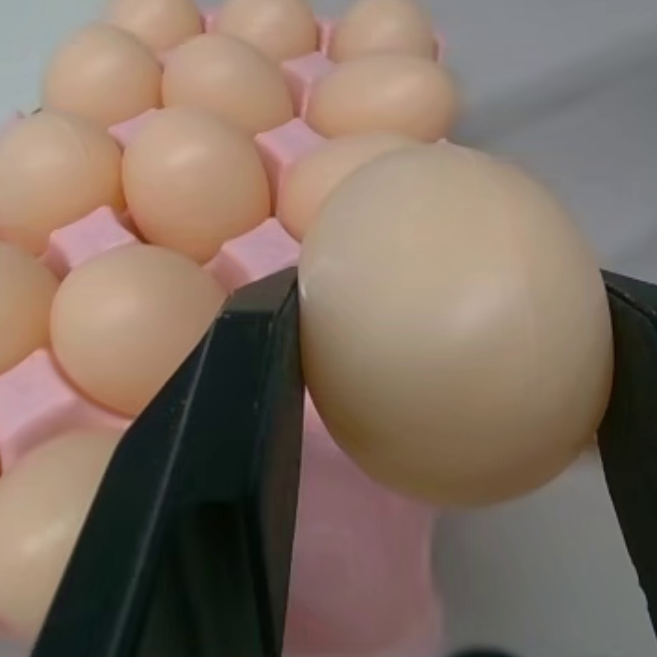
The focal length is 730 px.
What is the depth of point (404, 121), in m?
0.215
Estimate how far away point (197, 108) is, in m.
0.199
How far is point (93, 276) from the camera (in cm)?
15.3
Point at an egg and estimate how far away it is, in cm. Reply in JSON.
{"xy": [456, 317], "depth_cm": 8.0}
